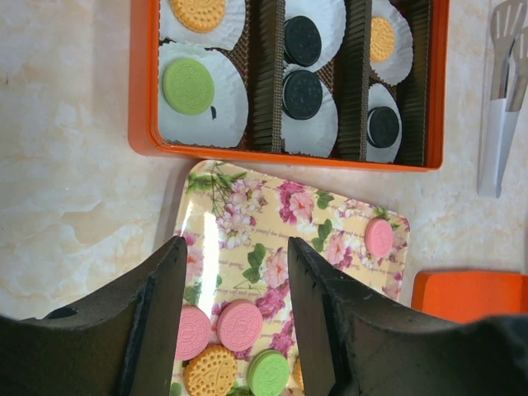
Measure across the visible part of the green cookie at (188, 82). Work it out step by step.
True size ≈ 4.3 cm
Opposite edges: (188, 58), (188, 114)
Apparent size = 114 - 58 = 56 px
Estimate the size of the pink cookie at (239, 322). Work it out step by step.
True size ≈ 4.6 cm
Opposite edges: (239, 300), (239, 351)
Apparent size = 351 - 300 = 51 px
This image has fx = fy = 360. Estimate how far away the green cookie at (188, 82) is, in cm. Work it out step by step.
Distance from the camera = focal length · true size / apparent size = 360 · 4.3 / 56 = 27.6 cm
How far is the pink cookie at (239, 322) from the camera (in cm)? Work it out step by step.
Distance from the camera = focal length · true size / apparent size = 360 · 4.6 / 51 = 32.5 cm
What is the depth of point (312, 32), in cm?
33.9
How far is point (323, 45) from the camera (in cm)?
35.0
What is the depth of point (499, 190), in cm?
52.0
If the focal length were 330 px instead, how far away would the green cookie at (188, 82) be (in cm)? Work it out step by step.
Distance from the camera = focal length · true size / apparent size = 330 · 4.3 / 56 = 25.3 cm
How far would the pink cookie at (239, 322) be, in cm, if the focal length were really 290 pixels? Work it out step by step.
Distance from the camera = focal length · true size / apparent size = 290 · 4.6 / 51 = 26.2 cm
